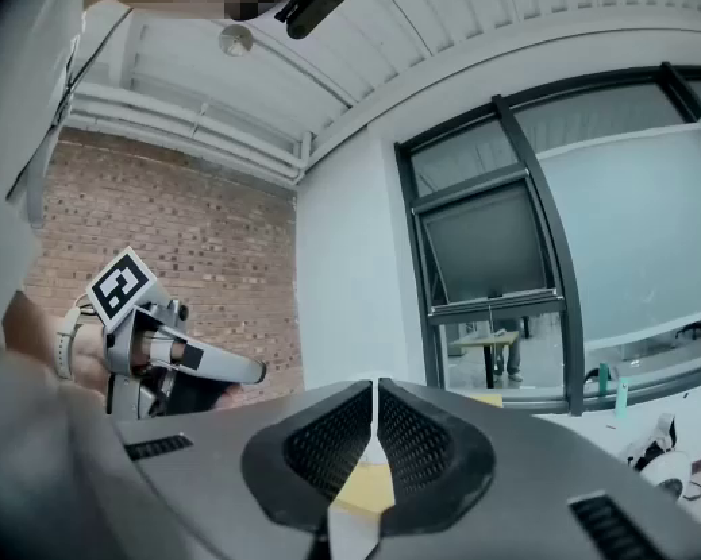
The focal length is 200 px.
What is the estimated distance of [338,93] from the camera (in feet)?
4.634

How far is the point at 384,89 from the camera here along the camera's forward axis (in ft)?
4.214

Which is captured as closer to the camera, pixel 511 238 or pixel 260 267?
pixel 511 238

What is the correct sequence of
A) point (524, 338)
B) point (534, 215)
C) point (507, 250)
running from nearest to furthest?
point (534, 215) → point (507, 250) → point (524, 338)

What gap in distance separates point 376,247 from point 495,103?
1.505 meters

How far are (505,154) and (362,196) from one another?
118.6 centimetres

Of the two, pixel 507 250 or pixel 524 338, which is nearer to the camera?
pixel 507 250

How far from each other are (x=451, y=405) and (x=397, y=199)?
5.179ft

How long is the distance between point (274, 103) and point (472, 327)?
119.33 inches

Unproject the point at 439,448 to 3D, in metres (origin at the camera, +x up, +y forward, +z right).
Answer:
(-0.061, 0.057, 0.030)

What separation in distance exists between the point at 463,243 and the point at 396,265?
60.6 centimetres

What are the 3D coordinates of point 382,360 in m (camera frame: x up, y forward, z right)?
(-0.525, 1.261, 0.203)

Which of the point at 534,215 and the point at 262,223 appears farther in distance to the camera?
the point at 262,223

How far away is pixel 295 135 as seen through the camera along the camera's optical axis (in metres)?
1.846

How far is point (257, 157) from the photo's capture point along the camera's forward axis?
5.252ft

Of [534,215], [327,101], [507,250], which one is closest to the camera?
[534,215]

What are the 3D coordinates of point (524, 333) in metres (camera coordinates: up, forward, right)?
(-0.614, 1.777, 1.924)

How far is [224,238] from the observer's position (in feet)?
5.239

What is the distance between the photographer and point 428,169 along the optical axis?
1.602 meters

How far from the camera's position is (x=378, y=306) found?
132.5 cm

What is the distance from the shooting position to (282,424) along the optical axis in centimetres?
6.5

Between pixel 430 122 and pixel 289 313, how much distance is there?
2116 millimetres

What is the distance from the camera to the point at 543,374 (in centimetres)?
157.7
